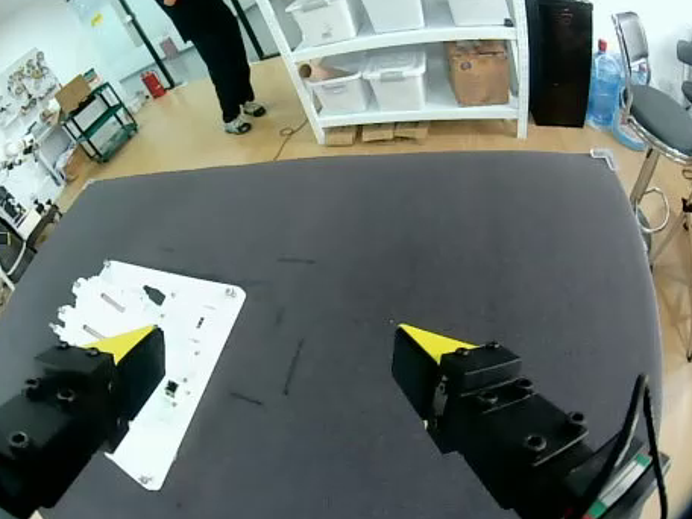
Prompt: Which is the far one, the point at column 355, row 386 or the point at column 336, row 273? Use a full sentence.
Response: Comparing the point at column 336, row 273 and the point at column 355, row 386, the more distant object is the point at column 336, row 273.

Prompt: distance camera the point at column 78, row 59
Use a full sentence.
Response: The camera sees the point at column 78, row 59 at a depth of 230.9 cm.

Prompt: In three-dimensional space, how far apart are the point at column 399, row 392 and the point at column 217, row 320? Reply in plain English.
Response: Straight-line distance, the point at column 399, row 392 to the point at column 217, row 320: 19.6 cm.

Prompt: Which is closer: the point at column 399, row 392, the point at column 84, row 84? Use a full sentence.
Response: Looking at the point at column 399, row 392 and the point at column 84, row 84, the camera sits closer to the point at column 399, row 392.

Prompt: Give me the difference in range between the point at column 226, row 14 and the point at column 217, row 320, the first being farther. Use a full sentence.
Response: Subtracting the depth of the point at column 217, row 320 from that of the point at column 226, row 14 gives 112.5 cm.

Prompt: Any idea how far the point at column 78, row 59 is from the point at column 226, row 14? Use a full sentence.
Response: distance from the point at column 78, row 59 to the point at column 226, row 14 is roughly 282.8 cm

Prompt: Calculate the distance from the point at column 336, row 273 to the point at column 355, row 386. Use a full sentence.
Response: Taking depth into account, the point at column 336, row 273 and the point at column 355, row 386 are 12.2 cm apart.

